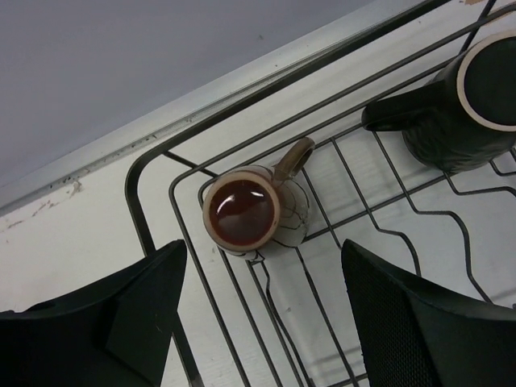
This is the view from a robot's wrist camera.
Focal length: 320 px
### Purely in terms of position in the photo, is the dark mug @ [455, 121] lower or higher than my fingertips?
Higher.

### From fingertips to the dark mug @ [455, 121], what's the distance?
12.3 centimetres.

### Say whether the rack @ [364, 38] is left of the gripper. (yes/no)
No.

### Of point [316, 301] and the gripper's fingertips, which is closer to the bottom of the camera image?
Point [316, 301].

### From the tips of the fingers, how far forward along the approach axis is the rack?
8.3 centimetres.

